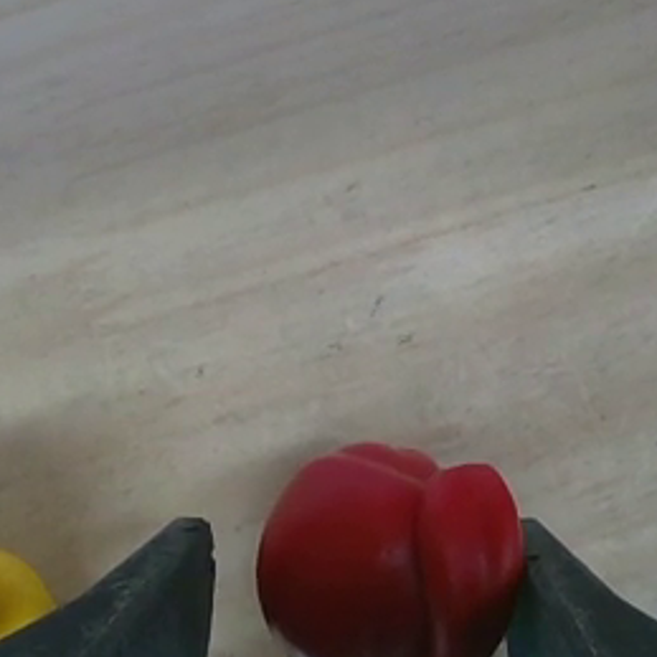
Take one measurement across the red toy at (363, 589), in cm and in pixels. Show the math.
Real size ≈ 3.3 cm
Endpoints: (263, 541), (494, 652)
Apparent size = √((494 - 263)² + (652 - 541)²) = 256 px
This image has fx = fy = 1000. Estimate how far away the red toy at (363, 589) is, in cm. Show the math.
Depth = focal length · real size / apparent size = 1000 · 3.3 / 256 = 12.9 cm
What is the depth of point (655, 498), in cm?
16.8
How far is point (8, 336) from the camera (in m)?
0.192
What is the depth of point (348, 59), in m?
0.201
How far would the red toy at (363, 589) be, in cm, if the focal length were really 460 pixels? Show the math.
Depth = focal length · real size / apparent size = 460 · 3.3 / 256 = 5.9 cm
